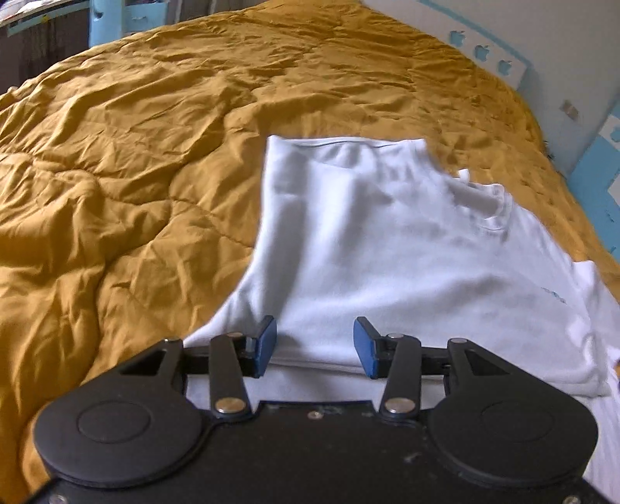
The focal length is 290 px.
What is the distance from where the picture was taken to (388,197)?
28.2 centimetres

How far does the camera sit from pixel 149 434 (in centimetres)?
4.3

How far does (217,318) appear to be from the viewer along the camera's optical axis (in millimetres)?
158

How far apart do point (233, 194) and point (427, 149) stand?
0.248m

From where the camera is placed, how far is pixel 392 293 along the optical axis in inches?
8.08

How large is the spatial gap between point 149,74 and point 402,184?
1.283ft

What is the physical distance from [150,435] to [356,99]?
0.563m

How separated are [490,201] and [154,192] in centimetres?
40.4

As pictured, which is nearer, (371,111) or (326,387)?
(326,387)

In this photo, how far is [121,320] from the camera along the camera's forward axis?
0.136 meters

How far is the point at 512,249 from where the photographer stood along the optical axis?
0.310 metres

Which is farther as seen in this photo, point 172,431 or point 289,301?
point 289,301

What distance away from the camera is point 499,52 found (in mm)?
1083

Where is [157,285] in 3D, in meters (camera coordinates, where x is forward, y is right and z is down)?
(0.160, -0.098, 0.022)

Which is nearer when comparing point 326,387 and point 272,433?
point 272,433

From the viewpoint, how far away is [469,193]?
0.331 metres

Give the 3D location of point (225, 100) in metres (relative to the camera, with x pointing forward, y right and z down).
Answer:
(0.319, -0.113, -0.191)

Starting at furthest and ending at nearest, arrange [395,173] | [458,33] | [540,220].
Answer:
[458,33] > [540,220] > [395,173]

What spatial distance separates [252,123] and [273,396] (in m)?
0.277

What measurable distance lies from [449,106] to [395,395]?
0.953 m

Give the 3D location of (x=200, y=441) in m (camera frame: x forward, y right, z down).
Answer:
(0.046, -0.023, 0.039)

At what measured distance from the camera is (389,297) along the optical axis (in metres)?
0.202

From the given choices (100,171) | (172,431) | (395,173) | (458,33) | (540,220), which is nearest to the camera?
(172,431)
